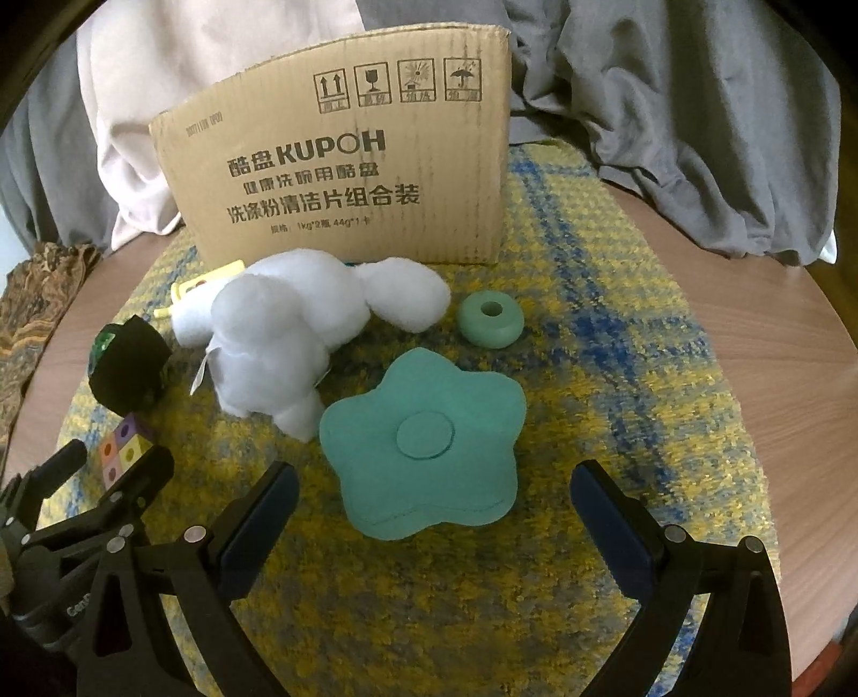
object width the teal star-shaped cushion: 7.5 centimeters
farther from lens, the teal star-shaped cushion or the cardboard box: The cardboard box
